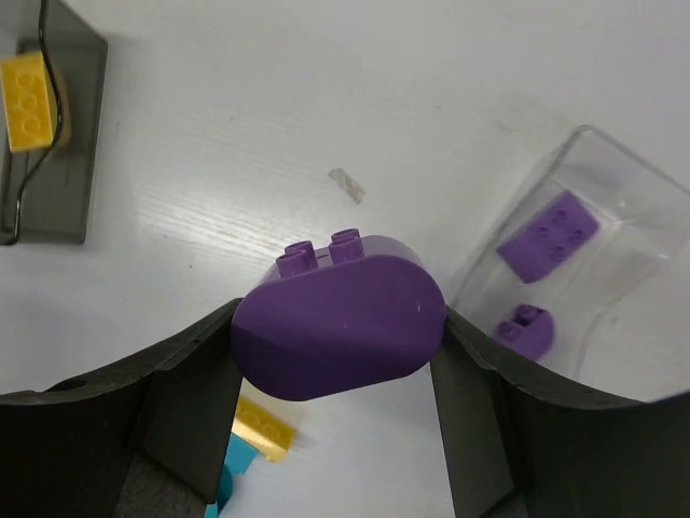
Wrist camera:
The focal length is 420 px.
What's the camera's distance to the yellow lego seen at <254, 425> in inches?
~11 inches

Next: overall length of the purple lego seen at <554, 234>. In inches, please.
~2 inches

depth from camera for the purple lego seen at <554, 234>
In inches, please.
~10 inches

